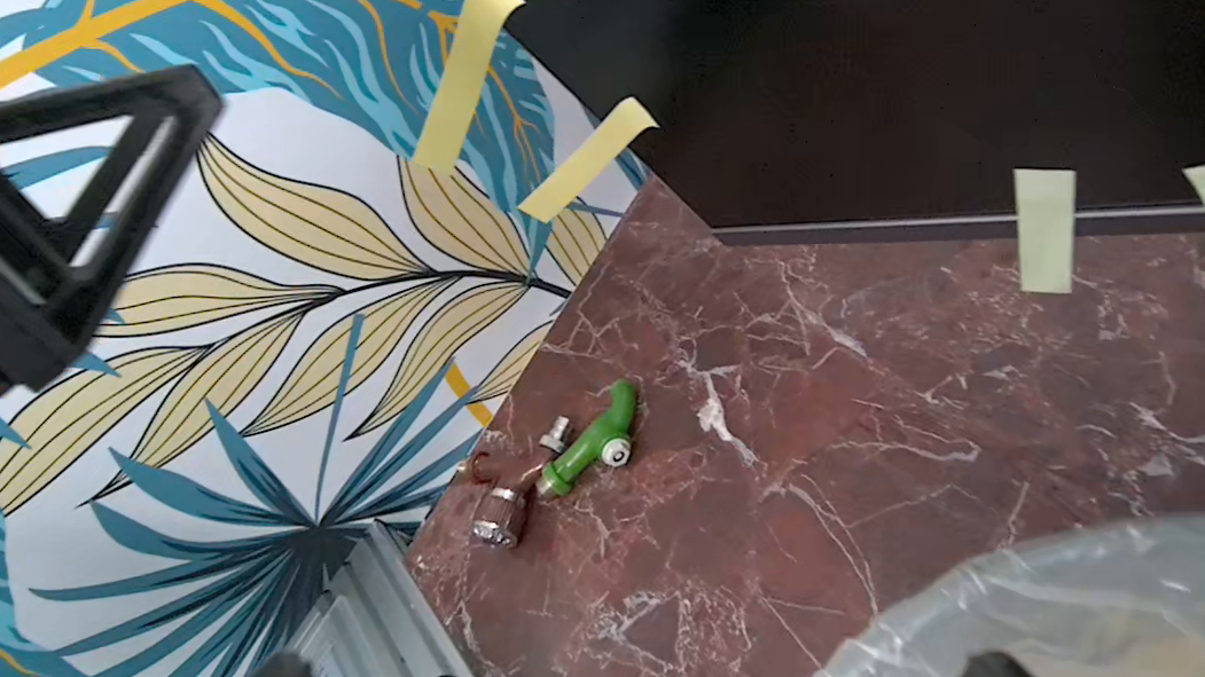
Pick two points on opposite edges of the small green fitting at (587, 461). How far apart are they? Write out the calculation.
Real span ≈ 9.3 cm
Edge pixels: (560, 496), (636, 402)
Apparent span = sqrt((636 - 560)^2 + (496 - 402)^2) = 121 px
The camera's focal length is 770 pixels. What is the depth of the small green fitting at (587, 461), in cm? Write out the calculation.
Distance = focal length * real span / apparent span = 770 * 9.3 / 121 = 59.2 cm
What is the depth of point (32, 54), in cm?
51.9
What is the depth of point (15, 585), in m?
0.594
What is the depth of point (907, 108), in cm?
27.7
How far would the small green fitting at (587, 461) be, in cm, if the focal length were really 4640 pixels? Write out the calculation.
Distance = focal length * real span / apparent span = 4640 * 9.3 / 121 = 356.6 cm
